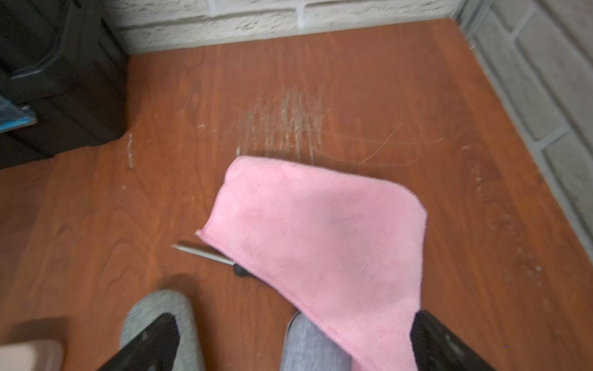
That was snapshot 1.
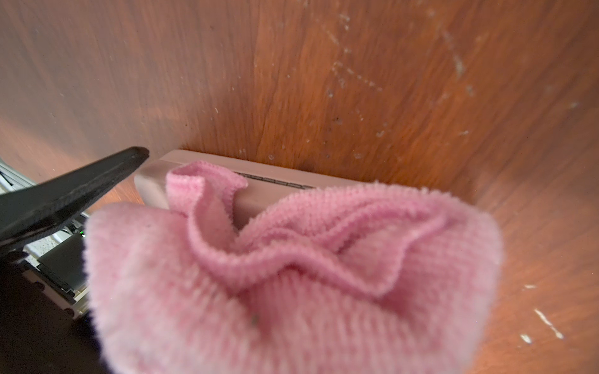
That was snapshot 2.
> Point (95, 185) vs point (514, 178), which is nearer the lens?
point (514, 178)
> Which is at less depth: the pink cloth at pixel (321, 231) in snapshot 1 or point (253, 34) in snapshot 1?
pink cloth at pixel (321, 231) in snapshot 1
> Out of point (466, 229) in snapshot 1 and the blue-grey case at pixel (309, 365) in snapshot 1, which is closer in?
blue-grey case at pixel (309, 365) in snapshot 1
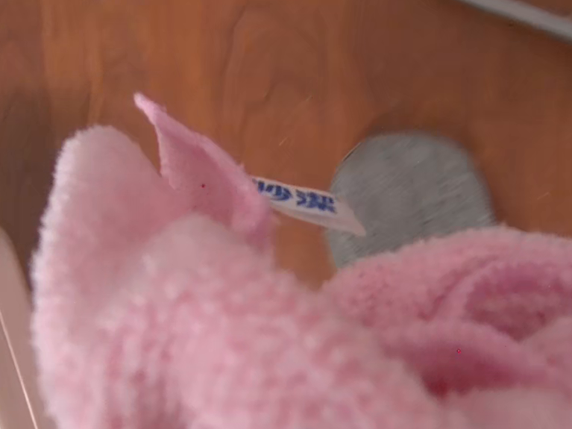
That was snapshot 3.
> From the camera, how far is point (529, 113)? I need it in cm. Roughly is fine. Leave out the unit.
19
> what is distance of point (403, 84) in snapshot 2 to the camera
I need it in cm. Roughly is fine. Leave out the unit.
7
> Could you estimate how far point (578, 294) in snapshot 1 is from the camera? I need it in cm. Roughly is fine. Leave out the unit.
22
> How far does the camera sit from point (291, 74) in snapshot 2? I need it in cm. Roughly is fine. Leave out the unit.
8
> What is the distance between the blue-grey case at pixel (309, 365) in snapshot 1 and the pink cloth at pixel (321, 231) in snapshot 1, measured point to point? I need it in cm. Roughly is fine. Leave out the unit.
10
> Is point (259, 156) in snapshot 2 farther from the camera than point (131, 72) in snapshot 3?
no
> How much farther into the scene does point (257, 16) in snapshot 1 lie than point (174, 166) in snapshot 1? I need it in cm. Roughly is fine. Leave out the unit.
9
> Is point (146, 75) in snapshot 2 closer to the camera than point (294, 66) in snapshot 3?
yes
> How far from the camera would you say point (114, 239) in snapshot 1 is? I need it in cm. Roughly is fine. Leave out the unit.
26
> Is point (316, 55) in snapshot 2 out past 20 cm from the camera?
no
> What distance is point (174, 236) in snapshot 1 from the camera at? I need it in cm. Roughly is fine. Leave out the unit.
26
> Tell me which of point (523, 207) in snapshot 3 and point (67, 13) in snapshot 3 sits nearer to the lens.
point (523, 207) in snapshot 3
